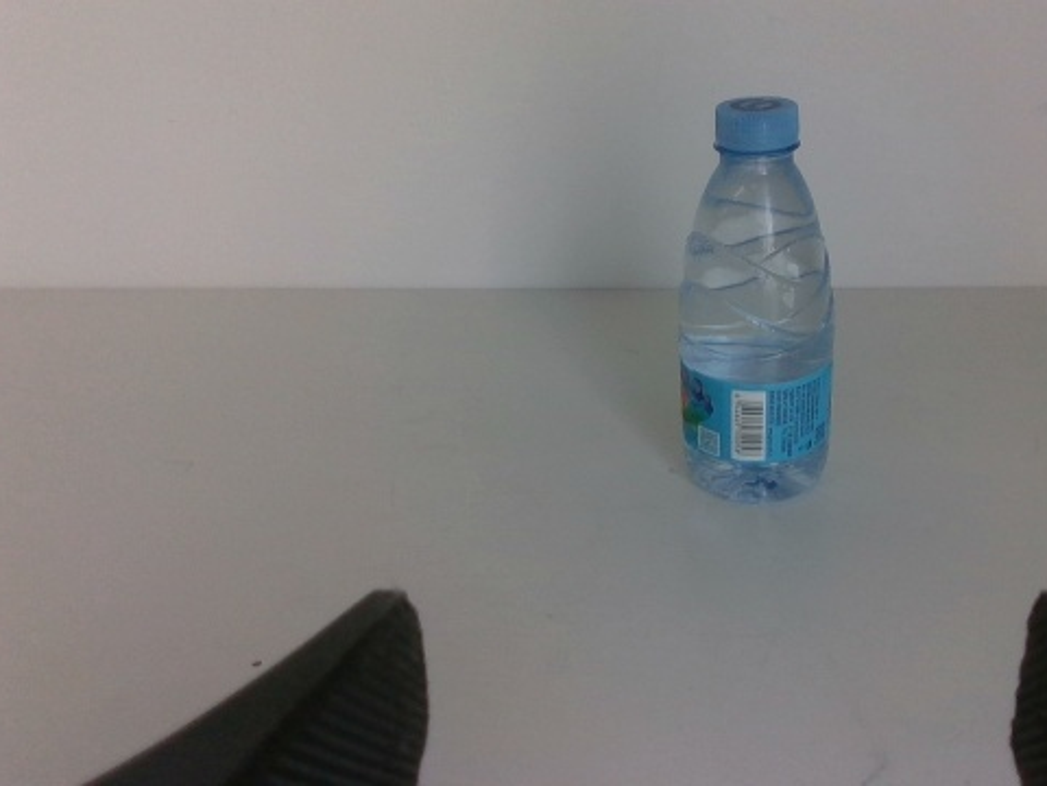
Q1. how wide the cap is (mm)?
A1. 30 mm.

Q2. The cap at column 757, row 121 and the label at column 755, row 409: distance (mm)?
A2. 108 mm.

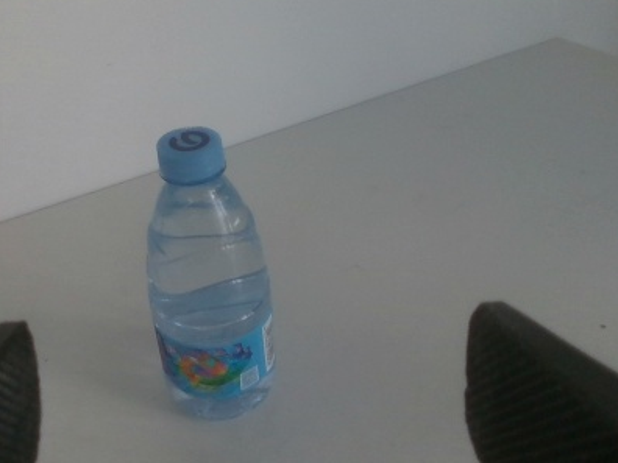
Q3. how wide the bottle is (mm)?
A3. 62 mm.

